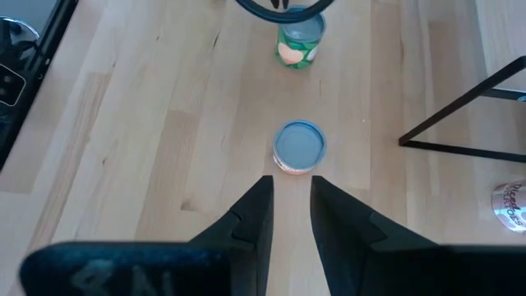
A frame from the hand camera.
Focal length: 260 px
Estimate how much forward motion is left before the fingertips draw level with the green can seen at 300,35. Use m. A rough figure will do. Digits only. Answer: 0.27
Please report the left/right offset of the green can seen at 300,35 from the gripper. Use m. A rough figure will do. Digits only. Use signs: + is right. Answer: +0.04
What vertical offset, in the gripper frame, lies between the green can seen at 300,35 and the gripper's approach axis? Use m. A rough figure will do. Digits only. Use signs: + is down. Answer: -0.07
